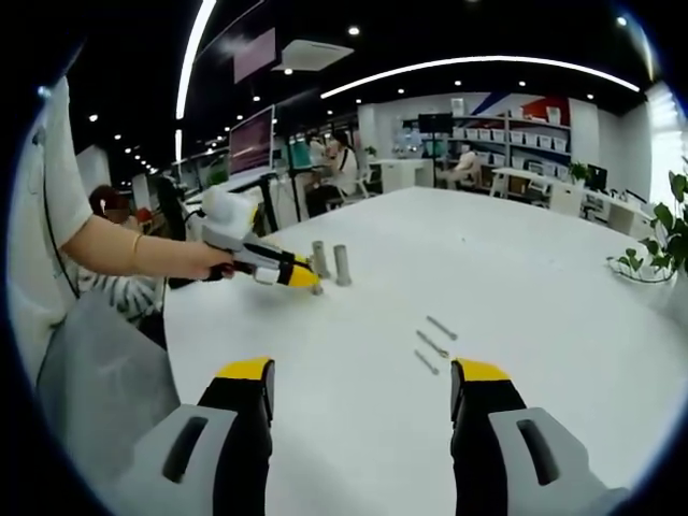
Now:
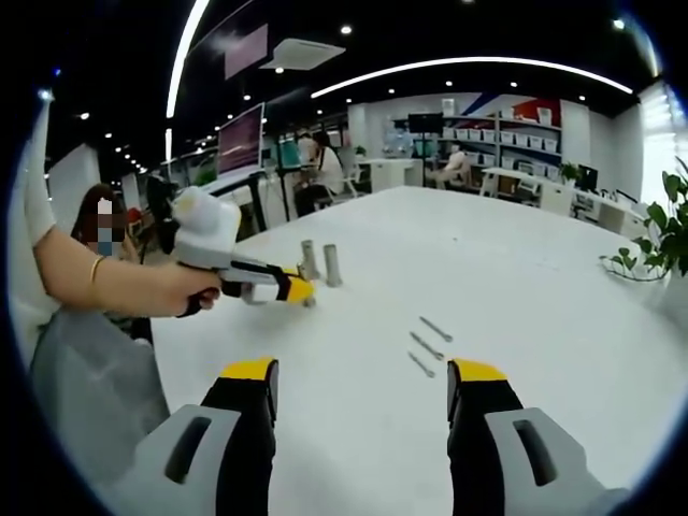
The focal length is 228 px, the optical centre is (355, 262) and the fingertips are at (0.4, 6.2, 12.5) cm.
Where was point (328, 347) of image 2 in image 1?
[335, 343]
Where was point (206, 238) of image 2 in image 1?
[223, 226]
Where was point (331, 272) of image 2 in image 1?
[341, 272]
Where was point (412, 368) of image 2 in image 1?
[417, 366]
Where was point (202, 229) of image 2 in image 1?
[219, 219]
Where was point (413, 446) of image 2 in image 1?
[415, 443]
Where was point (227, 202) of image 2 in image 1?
[241, 197]
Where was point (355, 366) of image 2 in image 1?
[361, 362]
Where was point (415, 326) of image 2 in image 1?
[421, 324]
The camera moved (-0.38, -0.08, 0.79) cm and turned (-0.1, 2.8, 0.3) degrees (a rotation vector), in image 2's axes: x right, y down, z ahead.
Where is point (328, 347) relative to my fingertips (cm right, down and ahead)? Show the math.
Same point in image 1: (335, 343)
Lens distortion: small
Without the rotation = (335, 343) rotated by (0.1, -2.8, -0.3) degrees = (324, 343)
Shift in x = 324 − 328 = -4 px, too small to triangulate
Estimated depth ≈ 24.3 cm
Right of the camera ≈ -3.0 cm
Down from the camera ≈ 9.6 cm
From the fingertips = (right, down, depth) − fingertips = (-3.0, 9.6, 24.3) − (0.4, 6.2, 12.5) = (-3.4, 3.4, 11.8) cm
Between the fingers? no
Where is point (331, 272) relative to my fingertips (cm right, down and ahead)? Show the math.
Same point in image 1: (341, 272)
Lens distortion: small
Without the rotation = (341, 272) rotated by (0.1, -2.8, -0.3) degrees = (330, 272)
Shift in x = 330 − 331 = -1 px, too small to triangulate
Estimated depth ≈ 34.7 cm
Right of the camera = (x − centre x) × depth / focal length = (331 − 355) × 34.7 / 228 = -3.7 cm
Down from the camera = (y − centre y) × depth / focal length = (272 − 262) × 34.7 / 228 = 1.5 cm
From the fingertips = (right, down, depth) − fingertips = (-3.7, 1.5, 34.7) − (0.4, 6.2, 12.5) = (-4.1, -4.7, 22.2) cm
Between the fingers? no
